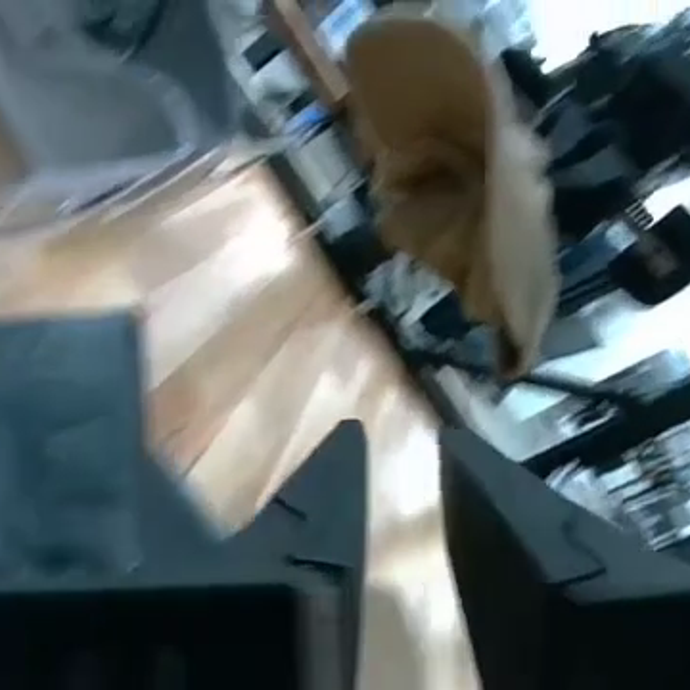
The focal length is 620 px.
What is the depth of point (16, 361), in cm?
20.6
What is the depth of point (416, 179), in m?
0.346
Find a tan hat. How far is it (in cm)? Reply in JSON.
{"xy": [459, 183], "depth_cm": 33.5}
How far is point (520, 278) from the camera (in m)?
0.325
